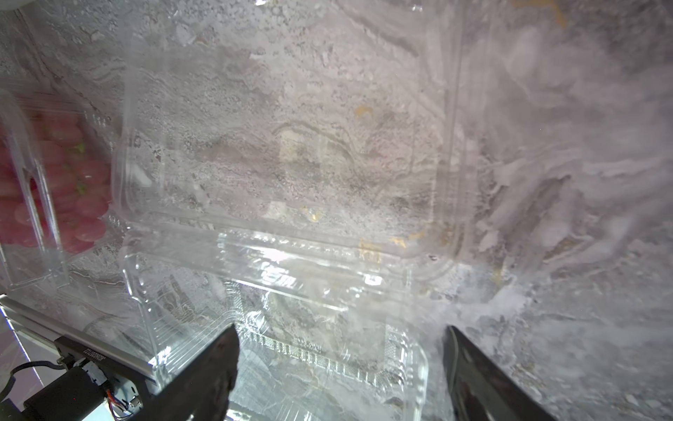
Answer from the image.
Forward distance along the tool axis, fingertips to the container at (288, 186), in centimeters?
7.4 cm
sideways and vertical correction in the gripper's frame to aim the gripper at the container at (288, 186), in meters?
Left 0.031 m / up 0.033 m
